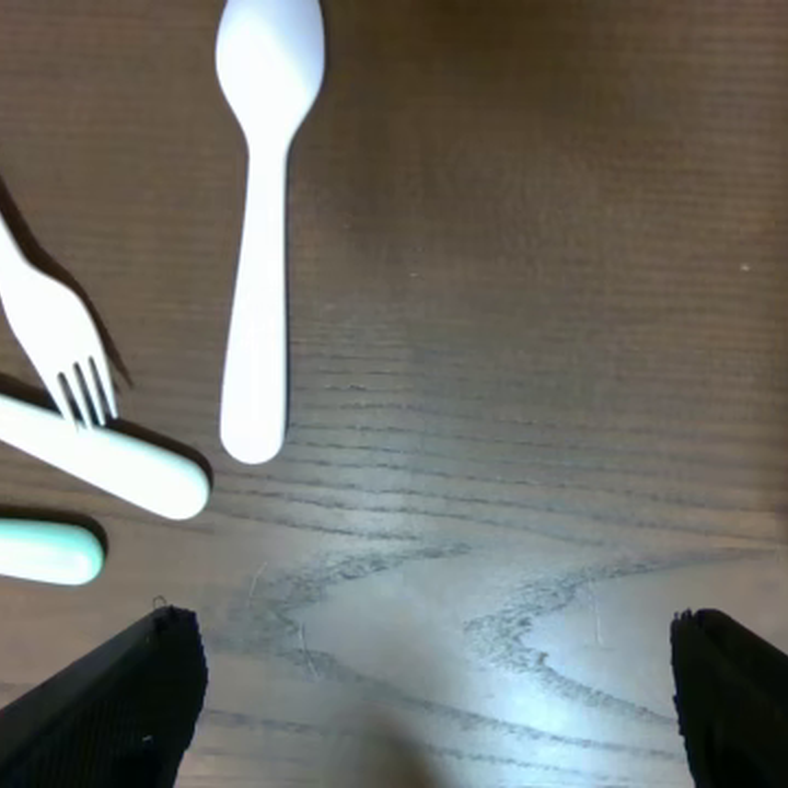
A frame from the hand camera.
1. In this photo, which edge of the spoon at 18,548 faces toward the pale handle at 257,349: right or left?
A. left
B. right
B
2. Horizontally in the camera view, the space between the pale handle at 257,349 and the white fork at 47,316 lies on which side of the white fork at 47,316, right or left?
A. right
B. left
A
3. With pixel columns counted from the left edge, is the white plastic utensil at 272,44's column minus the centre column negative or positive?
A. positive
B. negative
B
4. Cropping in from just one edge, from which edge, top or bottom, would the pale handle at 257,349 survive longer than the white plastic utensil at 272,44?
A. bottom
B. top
B
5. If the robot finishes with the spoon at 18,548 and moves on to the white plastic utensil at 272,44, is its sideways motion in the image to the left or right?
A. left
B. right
B
